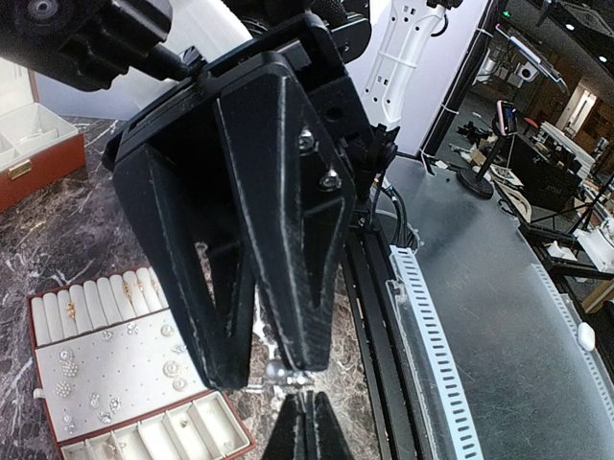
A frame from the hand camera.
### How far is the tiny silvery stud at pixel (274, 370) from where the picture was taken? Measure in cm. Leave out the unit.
8

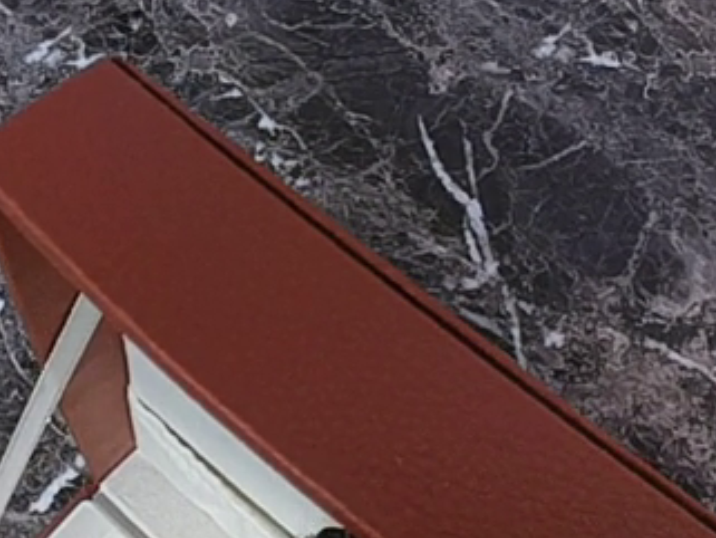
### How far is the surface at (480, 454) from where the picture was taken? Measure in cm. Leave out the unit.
8

